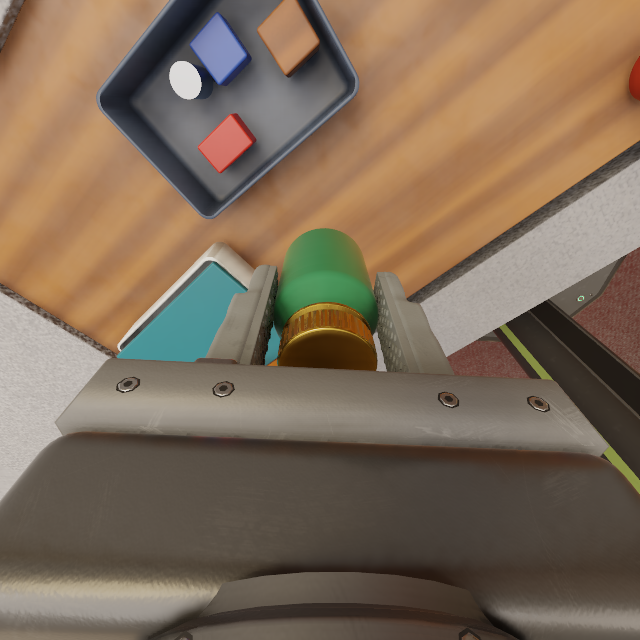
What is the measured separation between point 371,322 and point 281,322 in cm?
3.9

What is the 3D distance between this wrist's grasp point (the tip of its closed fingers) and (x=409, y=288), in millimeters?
234

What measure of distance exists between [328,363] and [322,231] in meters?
0.085

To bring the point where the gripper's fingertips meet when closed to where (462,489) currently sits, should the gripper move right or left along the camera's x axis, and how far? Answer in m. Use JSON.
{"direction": "right", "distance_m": 0.021}

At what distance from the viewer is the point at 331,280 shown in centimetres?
13.0

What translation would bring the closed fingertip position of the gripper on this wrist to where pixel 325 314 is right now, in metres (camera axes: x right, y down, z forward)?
(-0.001, 0.015, -0.048)

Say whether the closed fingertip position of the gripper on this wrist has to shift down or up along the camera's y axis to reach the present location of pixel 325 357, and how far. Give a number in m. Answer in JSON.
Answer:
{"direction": "down", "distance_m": 0.031}

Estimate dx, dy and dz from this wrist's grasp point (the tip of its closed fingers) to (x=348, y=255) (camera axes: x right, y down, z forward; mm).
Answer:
(11, -13, -10)

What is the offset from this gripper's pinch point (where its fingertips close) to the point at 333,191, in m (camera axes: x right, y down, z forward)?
(0.010, -0.107, 0.148)

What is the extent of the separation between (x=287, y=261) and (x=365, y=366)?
0.240 ft

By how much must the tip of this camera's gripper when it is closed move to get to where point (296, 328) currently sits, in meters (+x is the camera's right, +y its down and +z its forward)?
(-0.011, 0.020, -0.048)

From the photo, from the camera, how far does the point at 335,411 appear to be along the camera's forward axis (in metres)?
0.068

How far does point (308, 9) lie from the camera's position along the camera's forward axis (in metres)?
0.233

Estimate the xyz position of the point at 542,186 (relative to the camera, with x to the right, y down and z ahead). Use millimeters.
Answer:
(216, -130, 312)

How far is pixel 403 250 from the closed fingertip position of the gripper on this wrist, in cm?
21.2

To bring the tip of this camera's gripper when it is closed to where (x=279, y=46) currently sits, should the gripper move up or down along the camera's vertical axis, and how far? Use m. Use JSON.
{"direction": "up", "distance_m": 0.172}

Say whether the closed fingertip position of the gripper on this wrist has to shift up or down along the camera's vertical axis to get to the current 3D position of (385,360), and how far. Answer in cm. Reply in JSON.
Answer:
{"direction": "down", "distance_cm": 3.3}

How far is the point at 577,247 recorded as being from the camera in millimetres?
354

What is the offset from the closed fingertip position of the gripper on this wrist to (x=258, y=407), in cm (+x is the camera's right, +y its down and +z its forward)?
(-1.6, 3.6, -9.6)

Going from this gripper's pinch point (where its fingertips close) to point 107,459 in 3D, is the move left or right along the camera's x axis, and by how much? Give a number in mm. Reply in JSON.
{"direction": "left", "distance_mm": 40}
